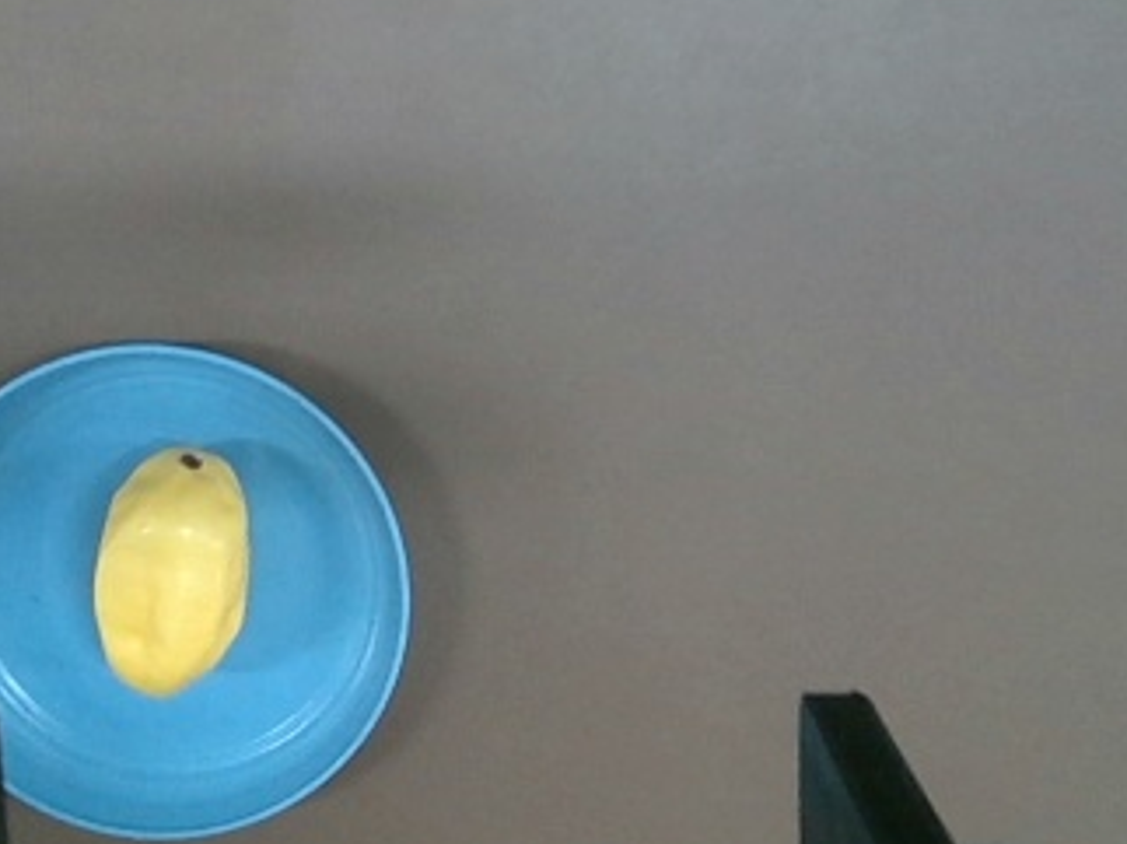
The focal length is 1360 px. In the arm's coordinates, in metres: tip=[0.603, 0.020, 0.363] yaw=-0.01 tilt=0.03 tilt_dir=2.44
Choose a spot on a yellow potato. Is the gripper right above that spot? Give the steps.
Yellow potato: pixel (176, 541)
Spot straight below the gripper: (478, 292)
Gap right in the picture ≈ -0.106 m
Gap up in the picture ≈ -0.078 m
Picture right, in the arm's axes = (cos(yaw), sin(yaw)) = (cos(-0.01), sin(-0.01)) = (1.000, -0.010)
Picture up, in the arm's axes = (-sin(yaw), cos(yaw)) = (0.010, 1.000)
Move = gap right × picture right + gap up × picture up = -0.106 × (1.000, -0.010) + (-0.078) × (0.010, 1.000) = (-0.107, -0.077) m
New position = tip + move = (0.603, 0.020) + (-0.107, -0.077) = (0.496, -0.057) m
Distance to move = √((-0.107)² + (-0.077)²) = 0.132 m
Lined up (within 0.02 m)? 0.132 ≥ 0.02, so no
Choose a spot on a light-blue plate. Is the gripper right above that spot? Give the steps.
Light-blue plate: pixel (12, 502)
Spot straight below the gripper: (478, 292)
Gap right in the picture ≈ -0.185 m
Gap up in the picture ≈ -0.081 m
Picture right, in the arm's axes = (cos(yaw), sin(yaw)) = (cos(-0.01), sin(-0.01)) = (1.000, -0.010)
Picture up, in the arm's axes = (-sin(yaw), cos(yaw)) = (0.010, 1.000)
Move = gap right × picture right + gap up × picture up = -0.185 × (1.000, -0.010) + (-0.081) × (0.010, 1.000) = (-0.186, -0.079) m
New position = tip + move = (0.603, 0.020) + (-0.186, -0.079) = (0.417, -0.059) m
Distance to move = √((-0.186)² + (-0.079)²) = 0.202 m
Lined up (within 0.02 m)? 0.202 ≥ 0.02, so no
